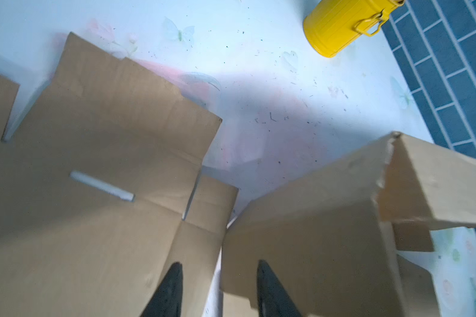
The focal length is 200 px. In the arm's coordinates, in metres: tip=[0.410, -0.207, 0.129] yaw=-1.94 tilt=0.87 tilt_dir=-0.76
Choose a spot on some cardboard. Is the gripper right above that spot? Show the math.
Cardboard: at (47, 247)
Going straight down, the gripper lands at: (165, 247)
Offset right in the picture ~ -0.093 m
Offset up in the picture ~ 0.004 m
Picture right, in the arm's axes = (cos(yaw), sin(yaw)) = (cos(-1.94), sin(-1.94)) = (-0.361, -0.933)
Picture up, in the arm's axes = (-sin(yaw), cos(yaw)) = (0.933, -0.361)
Move = offset right * picture right + offset up * picture up = -0.093 * (-0.361, -0.933) + 0.004 * (0.933, -0.361) = (0.037, 0.085) m
Target = tip + move = (0.410, -0.207) + (0.037, 0.085) = (0.447, -0.122) m
Length of the move = sqrt(0.037**2 + 0.085**2) = 0.093 m
Lined up (within 0.02 m)? 0.093 >= 0.02, so no
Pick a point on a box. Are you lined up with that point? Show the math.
Box: at (329, 228)
Going straight down, the gripper lands at: (165, 247)
Offset right in the picture ~ 0.060 m
Offset up in the picture ~ 0.017 m
Picture right, in the arm's axes = (cos(yaw), sin(yaw)) = (cos(-1.94), sin(-1.94)) = (-0.361, -0.933)
Picture up, in the arm's axes = (-sin(yaw), cos(yaw)) = (0.933, -0.361)
Move = offset right * picture right + offset up * picture up = 0.060 * (-0.361, -0.933) + 0.017 * (0.933, -0.361) = (-0.006, -0.062) m
Target = tip + move = (0.410, -0.207) + (-0.006, -0.062) = (0.404, -0.269) m
Length of the move = sqrt((-0.006)**2 + (-0.062)**2) = 0.062 m
Lined up (within 0.02 m)? 0.062 >= 0.02, so no
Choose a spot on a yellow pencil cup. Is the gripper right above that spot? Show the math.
Yellow pencil cup: at (357, 6)
Going straight down, the gripper lands at: (165, 247)
Offset right in the picture ~ 0.253 m
Offset up in the picture ~ 0.321 m
Picture right, in the arm's axes = (cos(yaw), sin(yaw)) = (cos(-1.94), sin(-1.94)) = (-0.361, -0.933)
Picture up, in the arm's axes = (-sin(yaw), cos(yaw)) = (0.933, -0.361)
Move = offset right * picture right + offset up * picture up = 0.253 * (-0.361, -0.933) + 0.321 * (0.933, -0.361) = (0.208, -0.352) m
Target = tip + move = (0.410, -0.207) + (0.208, -0.352) = (0.618, -0.559) m
Length of the move = sqrt(0.208**2 + (-0.352)**2) = 0.409 m
Lined up (within 0.02 m)? 0.409 >= 0.02, so no
